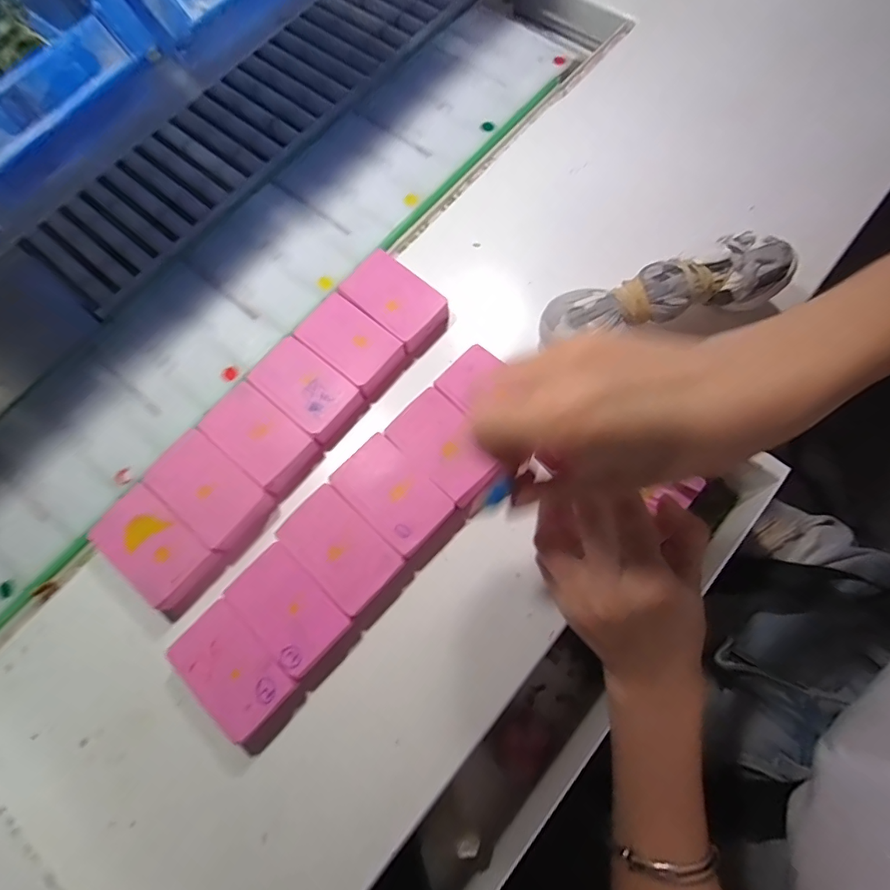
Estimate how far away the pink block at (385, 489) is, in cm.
29.3
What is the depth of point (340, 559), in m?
0.277
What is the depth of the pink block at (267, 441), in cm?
30.7
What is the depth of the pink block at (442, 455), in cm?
30.1
